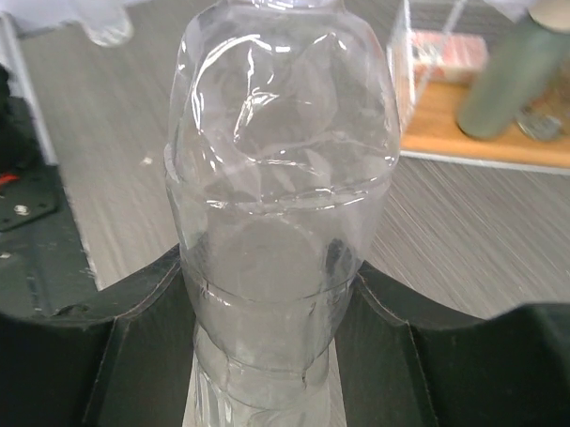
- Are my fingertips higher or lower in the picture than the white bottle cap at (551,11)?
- lower
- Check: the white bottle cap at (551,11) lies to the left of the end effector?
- no
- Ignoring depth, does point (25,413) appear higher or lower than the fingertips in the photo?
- lower
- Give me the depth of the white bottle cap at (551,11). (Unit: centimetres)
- 32.8 centimetres
